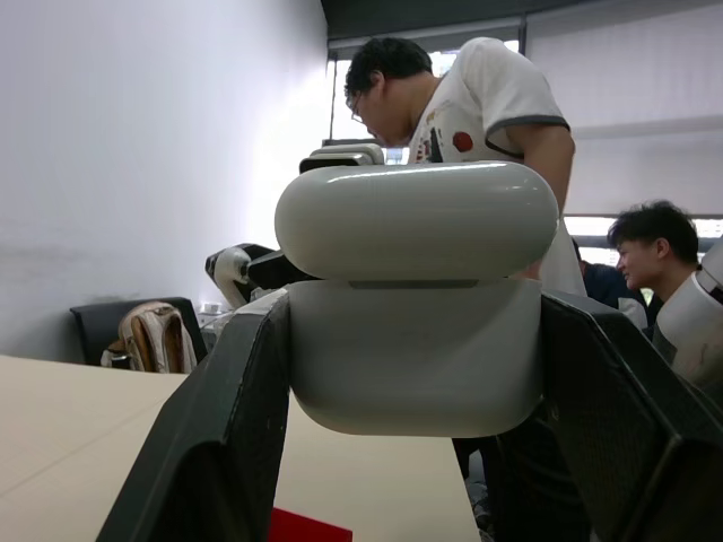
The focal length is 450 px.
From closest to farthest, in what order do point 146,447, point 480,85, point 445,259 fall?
point 146,447
point 445,259
point 480,85

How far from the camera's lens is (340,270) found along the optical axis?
0.085 metres

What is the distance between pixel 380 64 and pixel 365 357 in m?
0.974

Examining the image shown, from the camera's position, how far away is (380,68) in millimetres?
944

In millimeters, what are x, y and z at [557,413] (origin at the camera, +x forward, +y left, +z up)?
(84, -39, -27)

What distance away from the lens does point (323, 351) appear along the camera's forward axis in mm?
91

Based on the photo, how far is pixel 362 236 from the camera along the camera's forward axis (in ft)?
0.265

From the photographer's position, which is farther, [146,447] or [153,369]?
[153,369]

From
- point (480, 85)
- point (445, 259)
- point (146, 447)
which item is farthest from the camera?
point (480, 85)

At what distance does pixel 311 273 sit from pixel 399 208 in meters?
0.022

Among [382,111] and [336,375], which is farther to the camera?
[382,111]

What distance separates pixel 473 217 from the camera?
0.078 meters

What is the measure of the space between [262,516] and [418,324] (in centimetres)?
4.3

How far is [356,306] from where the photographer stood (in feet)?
0.296

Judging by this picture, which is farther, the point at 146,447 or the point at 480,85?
the point at 480,85

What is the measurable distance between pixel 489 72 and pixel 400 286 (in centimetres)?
87.6

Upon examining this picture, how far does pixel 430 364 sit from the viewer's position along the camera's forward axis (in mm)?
87

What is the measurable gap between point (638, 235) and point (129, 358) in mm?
1264

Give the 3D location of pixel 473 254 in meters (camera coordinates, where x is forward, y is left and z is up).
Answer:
(0.080, -0.021, 0.004)

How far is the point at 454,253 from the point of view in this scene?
80 mm

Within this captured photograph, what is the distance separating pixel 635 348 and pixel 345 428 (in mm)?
56

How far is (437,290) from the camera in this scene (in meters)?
0.088

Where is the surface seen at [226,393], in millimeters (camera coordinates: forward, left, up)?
(63, 18, -17)
